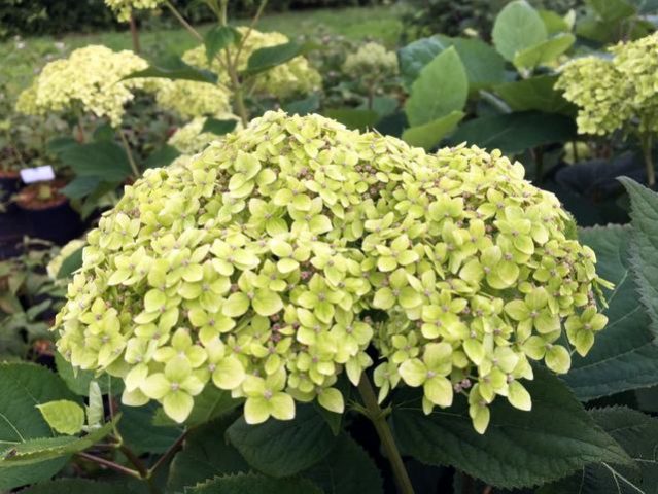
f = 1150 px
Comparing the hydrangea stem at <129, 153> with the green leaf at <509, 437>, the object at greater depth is the hydrangea stem.
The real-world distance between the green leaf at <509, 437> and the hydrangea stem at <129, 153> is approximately 47.2 cm.
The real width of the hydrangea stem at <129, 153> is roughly 0.5 cm.
